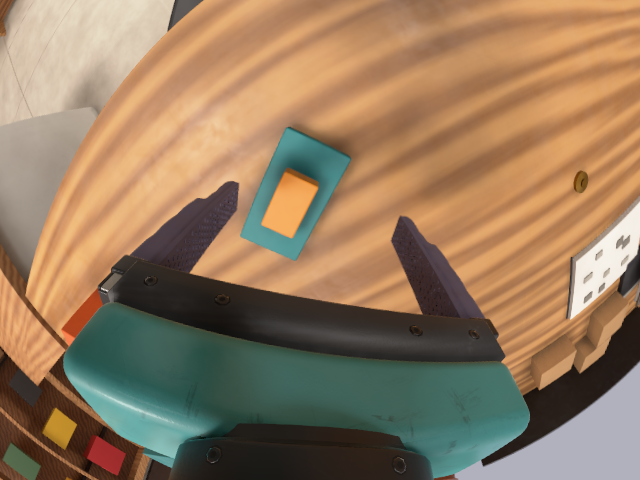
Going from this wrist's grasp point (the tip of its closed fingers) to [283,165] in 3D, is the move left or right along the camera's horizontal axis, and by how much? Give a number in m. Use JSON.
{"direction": "left", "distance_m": 0.034}

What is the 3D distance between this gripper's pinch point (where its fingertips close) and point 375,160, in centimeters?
10.1

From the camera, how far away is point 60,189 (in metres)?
0.272

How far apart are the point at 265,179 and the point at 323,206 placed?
0.065 m

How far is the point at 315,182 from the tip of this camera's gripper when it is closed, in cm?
5.2

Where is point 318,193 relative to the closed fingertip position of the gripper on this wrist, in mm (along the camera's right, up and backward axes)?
(0, 24, -55)

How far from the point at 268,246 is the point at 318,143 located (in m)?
0.124

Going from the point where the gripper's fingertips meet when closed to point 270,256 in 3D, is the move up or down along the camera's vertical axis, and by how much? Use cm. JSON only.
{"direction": "down", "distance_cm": 4.2}

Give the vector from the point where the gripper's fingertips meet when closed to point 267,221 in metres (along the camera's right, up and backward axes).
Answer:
(-0.050, -0.004, -0.048)

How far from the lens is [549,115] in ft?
0.722

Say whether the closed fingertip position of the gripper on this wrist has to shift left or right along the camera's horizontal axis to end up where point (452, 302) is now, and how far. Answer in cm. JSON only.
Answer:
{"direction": "right", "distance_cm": 6.4}

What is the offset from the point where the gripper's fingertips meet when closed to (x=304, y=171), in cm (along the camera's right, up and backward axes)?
(-1.3, 4.4, -4.5)

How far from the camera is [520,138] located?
239mm

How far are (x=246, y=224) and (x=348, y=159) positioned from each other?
0.416 feet

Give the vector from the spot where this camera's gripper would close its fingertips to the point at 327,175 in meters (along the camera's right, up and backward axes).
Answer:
(0.009, 0.041, -0.047)

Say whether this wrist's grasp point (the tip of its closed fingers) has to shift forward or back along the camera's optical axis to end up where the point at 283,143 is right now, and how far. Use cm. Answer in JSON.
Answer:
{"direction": "forward", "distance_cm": 3.2}

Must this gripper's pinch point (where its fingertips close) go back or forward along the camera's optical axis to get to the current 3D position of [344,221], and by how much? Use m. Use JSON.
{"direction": "forward", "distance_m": 0.089}

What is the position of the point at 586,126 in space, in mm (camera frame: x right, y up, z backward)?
(379, 162, -216)

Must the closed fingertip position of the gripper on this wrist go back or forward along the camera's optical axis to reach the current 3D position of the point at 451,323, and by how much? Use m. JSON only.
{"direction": "back", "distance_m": 0.126}

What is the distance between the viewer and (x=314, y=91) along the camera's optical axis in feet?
0.759
